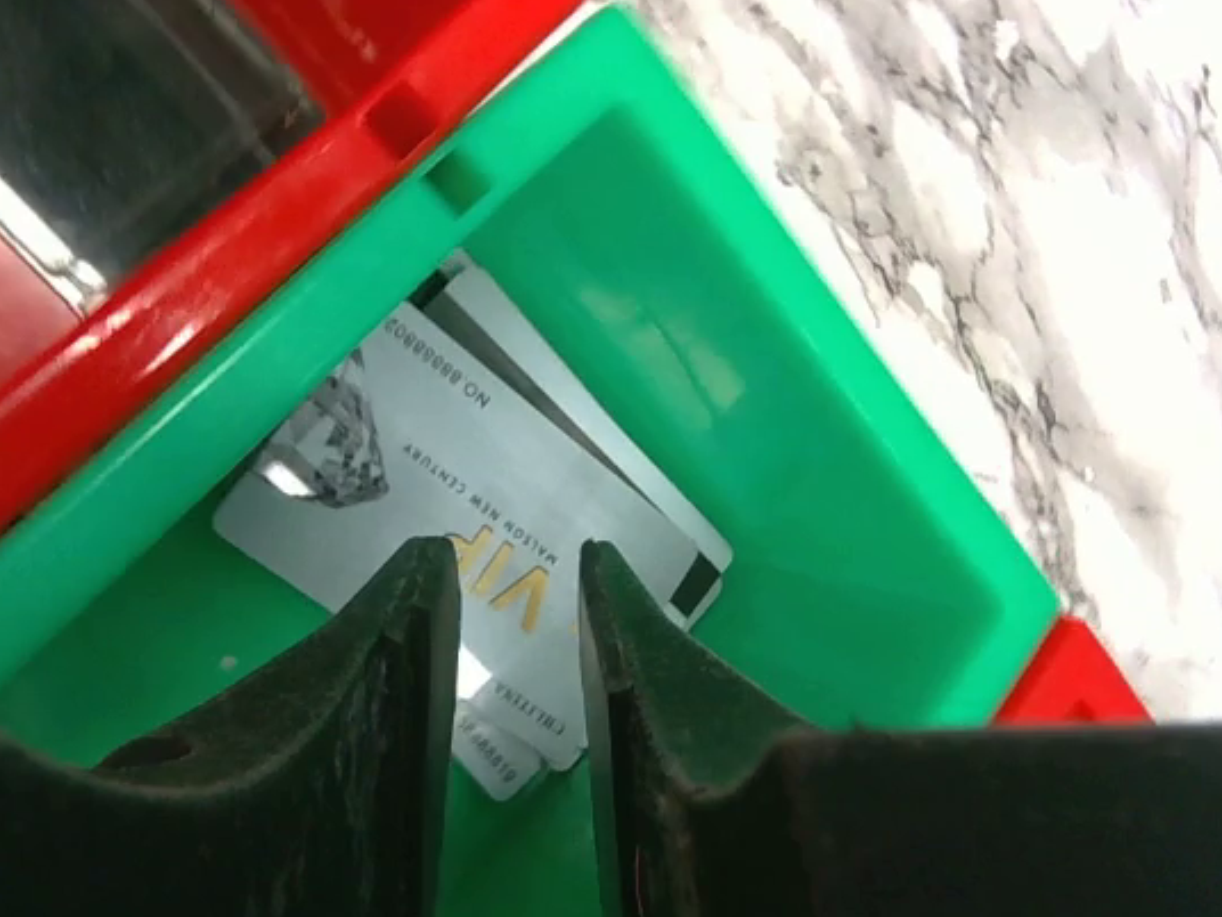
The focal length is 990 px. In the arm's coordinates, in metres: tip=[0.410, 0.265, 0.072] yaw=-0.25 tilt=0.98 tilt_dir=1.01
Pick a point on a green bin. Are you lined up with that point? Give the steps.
Green bin: at (883, 612)
Where the gripper would land, going straight down: (419, 539)
Error right in the picture ≈ 0.069 m
Error up in the picture ≈ -0.013 m
Picture right, in the arm's axes = (cos(yaw), sin(yaw)) = (cos(-0.25), sin(-0.25)) = (0.969, -0.247)
Picture up, in the arm's axes = (-sin(yaw), cos(yaw)) = (0.247, 0.969)
Move = error right × picture right + error up × picture up = 0.069 × (0.969, -0.247) + (-0.013) × (0.247, 0.969) = (0.064, -0.030) m
Target = tip + move = (0.410, 0.265) + (0.064, -0.030) = (0.474, 0.235) m
Length of the move = √(0.064² + (-0.030)²) = 0.071 m
Lined up (within 0.02 m)? 0.071 ≥ 0.02, so no
